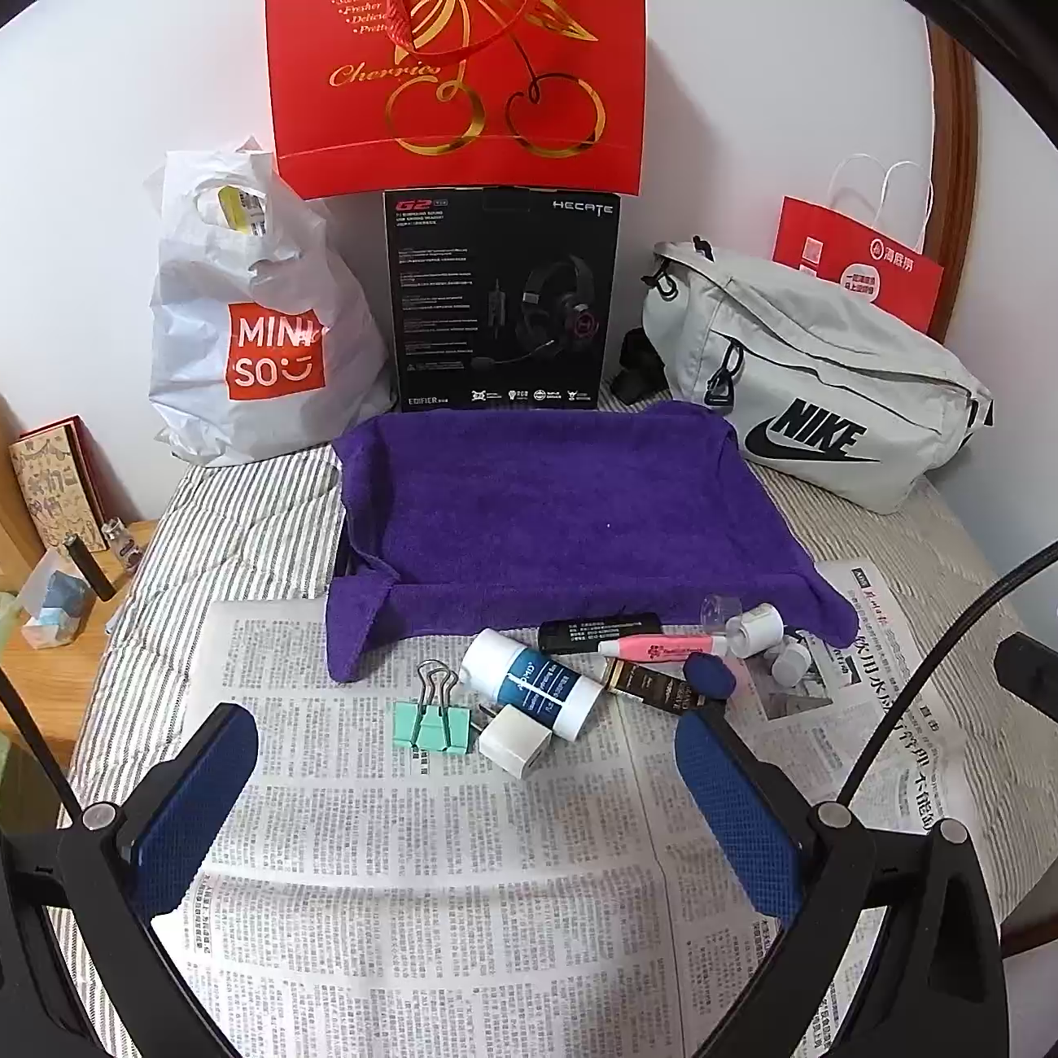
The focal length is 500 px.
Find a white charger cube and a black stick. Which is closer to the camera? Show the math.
White charger cube: pixel (516, 741), depth ≈ 24.3 cm
Black stick: pixel (598, 634), depth ≈ 30.2 cm
Depths: 24.3 < 30.2
Closer: white charger cube
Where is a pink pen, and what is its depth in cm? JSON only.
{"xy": [663, 647], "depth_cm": 28.9}
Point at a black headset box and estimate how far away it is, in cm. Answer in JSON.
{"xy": [500, 301], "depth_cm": 41.8}
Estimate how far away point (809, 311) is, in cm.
35.3
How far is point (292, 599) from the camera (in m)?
0.343
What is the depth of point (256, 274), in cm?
28.3
